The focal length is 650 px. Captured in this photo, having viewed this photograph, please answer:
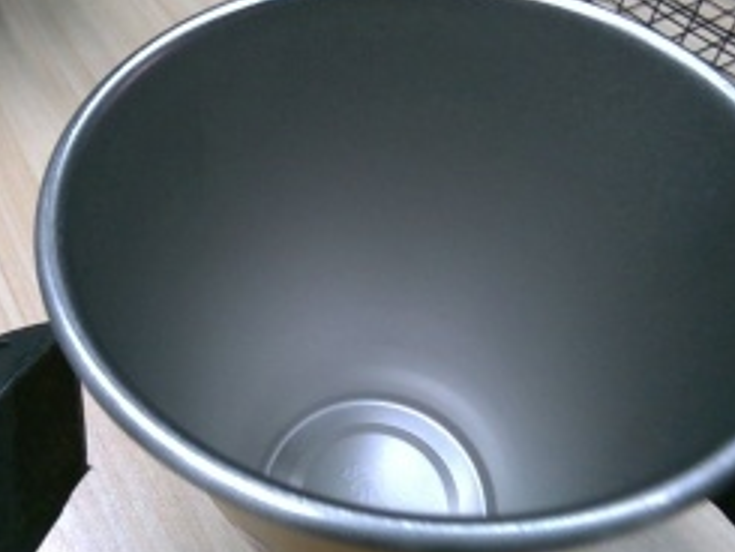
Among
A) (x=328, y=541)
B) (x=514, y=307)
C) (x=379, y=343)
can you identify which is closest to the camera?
(x=328, y=541)

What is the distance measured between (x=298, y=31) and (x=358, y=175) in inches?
1.20

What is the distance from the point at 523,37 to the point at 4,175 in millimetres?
200

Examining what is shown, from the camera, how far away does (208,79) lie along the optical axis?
0.10 metres

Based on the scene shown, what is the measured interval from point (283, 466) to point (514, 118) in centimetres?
9.9

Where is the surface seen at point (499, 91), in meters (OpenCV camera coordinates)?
(0.021, -0.030, 0.109)

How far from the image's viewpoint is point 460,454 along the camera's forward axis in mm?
160

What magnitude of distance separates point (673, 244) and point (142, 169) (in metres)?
0.08

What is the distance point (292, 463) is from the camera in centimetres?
16.0

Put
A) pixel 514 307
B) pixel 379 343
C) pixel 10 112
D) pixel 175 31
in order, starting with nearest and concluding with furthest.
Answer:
pixel 175 31, pixel 514 307, pixel 379 343, pixel 10 112

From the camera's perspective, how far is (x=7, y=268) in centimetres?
20.3

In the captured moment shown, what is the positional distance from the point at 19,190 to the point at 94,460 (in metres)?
0.11

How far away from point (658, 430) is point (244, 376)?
0.272 feet

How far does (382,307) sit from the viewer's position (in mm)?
147

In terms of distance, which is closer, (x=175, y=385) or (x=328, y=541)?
(x=328, y=541)

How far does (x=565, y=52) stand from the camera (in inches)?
3.95

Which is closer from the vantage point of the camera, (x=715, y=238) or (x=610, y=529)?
(x=610, y=529)

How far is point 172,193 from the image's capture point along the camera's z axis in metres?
0.10

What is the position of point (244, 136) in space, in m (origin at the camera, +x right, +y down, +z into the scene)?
(-0.021, -0.023, 0.108)

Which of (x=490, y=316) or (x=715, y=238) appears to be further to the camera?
(x=490, y=316)

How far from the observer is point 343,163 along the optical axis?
12.2cm

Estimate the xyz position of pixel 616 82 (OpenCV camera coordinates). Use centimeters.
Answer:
(3.5, -2.8, 9.7)

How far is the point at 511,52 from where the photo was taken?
0.10 metres
